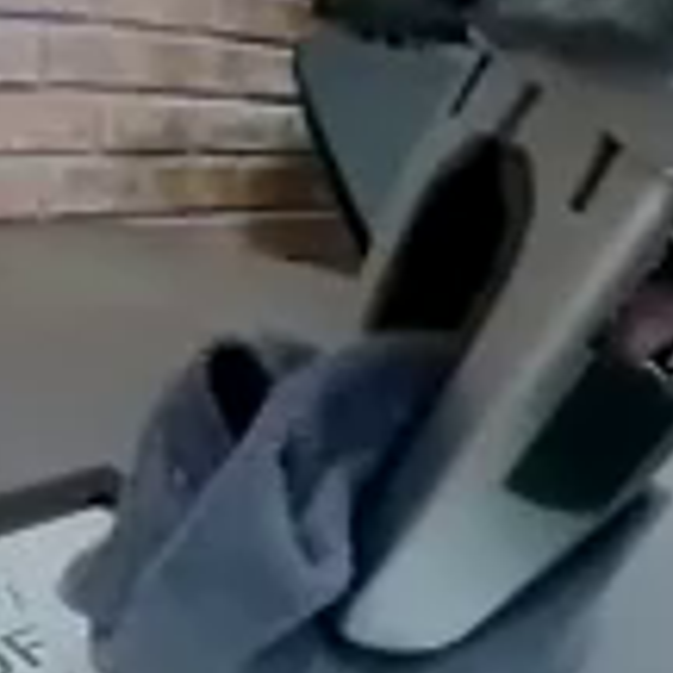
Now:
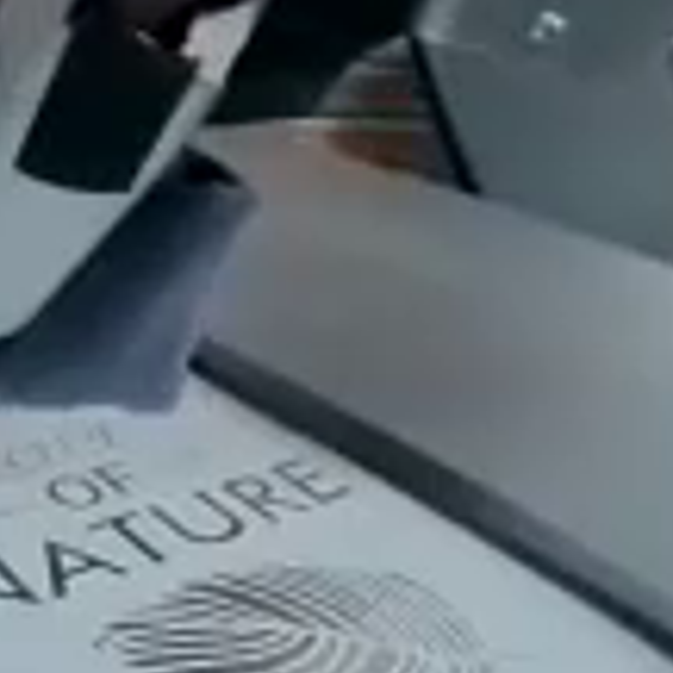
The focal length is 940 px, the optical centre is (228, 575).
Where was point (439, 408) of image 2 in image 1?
hidden
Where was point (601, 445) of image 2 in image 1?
hidden
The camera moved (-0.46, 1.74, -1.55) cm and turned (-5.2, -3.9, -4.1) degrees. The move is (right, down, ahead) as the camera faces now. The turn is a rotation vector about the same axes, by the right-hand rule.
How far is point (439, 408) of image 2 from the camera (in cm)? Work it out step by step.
Match in image 1: hidden, so can't triangulate
Depth by eye ~ 29.7 cm
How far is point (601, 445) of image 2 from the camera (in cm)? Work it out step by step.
Match in image 1: hidden, so can't triangulate
Depth by eye ~ 28.8 cm
